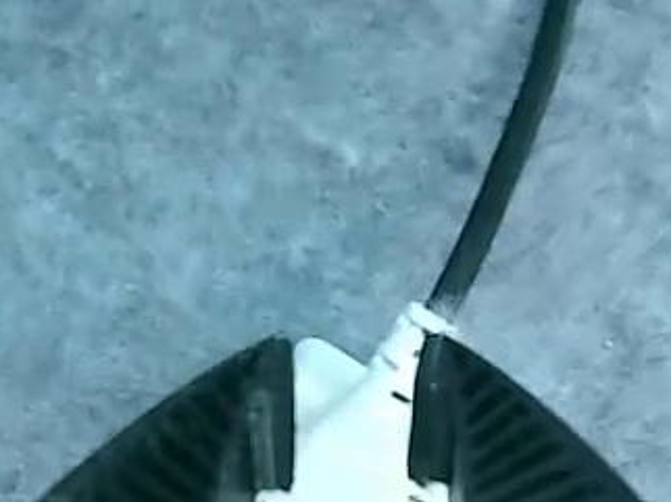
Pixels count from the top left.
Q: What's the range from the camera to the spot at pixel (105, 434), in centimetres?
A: 18.1 cm.
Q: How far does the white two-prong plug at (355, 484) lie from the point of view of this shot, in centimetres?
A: 15.7 cm.
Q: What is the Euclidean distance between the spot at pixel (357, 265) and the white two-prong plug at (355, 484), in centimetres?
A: 3.7 cm.
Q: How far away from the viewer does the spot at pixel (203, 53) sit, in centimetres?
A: 15.6 cm.
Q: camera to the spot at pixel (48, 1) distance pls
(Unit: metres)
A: 0.155 m.
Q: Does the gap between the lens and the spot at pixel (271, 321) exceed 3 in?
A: Yep.
